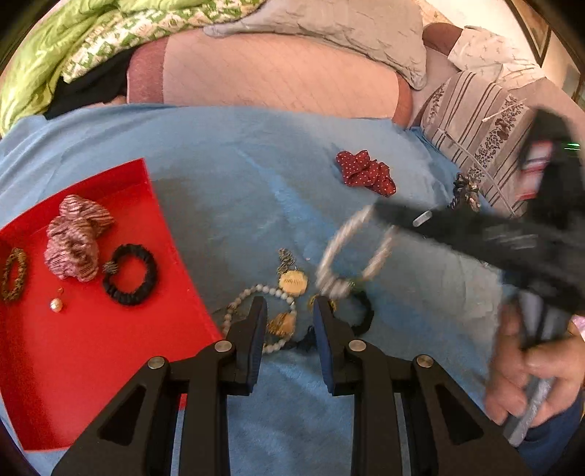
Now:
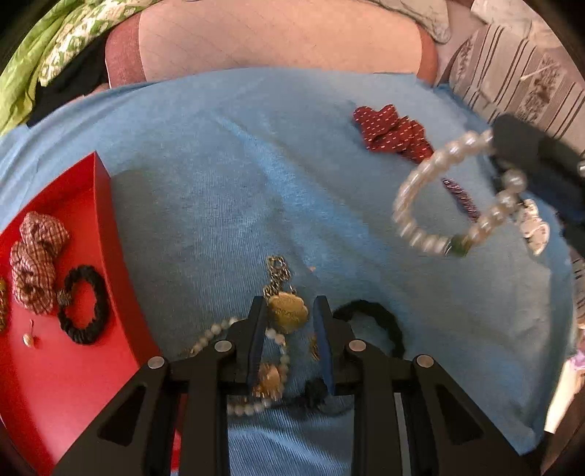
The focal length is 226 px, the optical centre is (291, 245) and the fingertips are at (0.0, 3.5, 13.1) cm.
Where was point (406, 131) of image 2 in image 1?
[375, 171]
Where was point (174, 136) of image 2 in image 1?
[201, 156]
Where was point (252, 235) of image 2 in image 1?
[266, 234]
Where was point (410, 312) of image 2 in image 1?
[380, 295]
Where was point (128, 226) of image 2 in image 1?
[171, 220]
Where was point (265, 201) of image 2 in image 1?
[275, 213]
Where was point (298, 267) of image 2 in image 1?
[300, 256]
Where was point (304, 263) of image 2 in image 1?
[304, 255]
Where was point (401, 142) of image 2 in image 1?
[370, 179]
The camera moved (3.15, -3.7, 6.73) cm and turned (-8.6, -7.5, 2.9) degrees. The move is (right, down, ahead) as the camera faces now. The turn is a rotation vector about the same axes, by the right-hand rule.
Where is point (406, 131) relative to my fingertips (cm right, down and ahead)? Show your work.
Same point in image 1: (375, 171)
Lens distortion: too large to triangulate
Depth ≈ 19.2 cm
Right of the camera ≈ 12.1 cm
Down from the camera ≈ -11.9 cm
From the fingertips = (right, down, depth) - fingertips = (12.1, -11.9, 19.2) - (0.0, 3.5, 13.1) = (12.1, -15.4, 6.1) cm
Between the fingers? no
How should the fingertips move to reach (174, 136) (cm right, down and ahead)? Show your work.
Same point in image 1: (201, 156)
Lens distortion: too large to triangulate
Depth ≈ 19.6 cm
Right of the camera ≈ -12.4 cm
Down from the camera ≈ -11.6 cm
From the fingertips = (right, down, depth) - fingertips = (-12.4, -11.6, 19.6) - (0.0, 3.5, 13.1) = (-12.4, -15.1, 6.5) cm
Between the fingers? no
